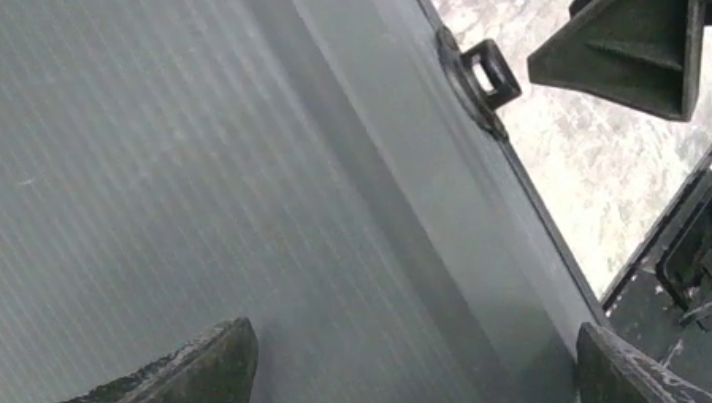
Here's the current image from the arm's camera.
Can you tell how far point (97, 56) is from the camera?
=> 16.5 cm
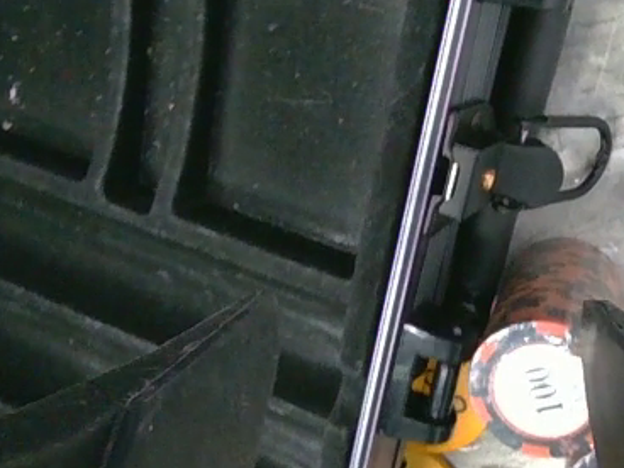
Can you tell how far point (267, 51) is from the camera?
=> 23.4 cm
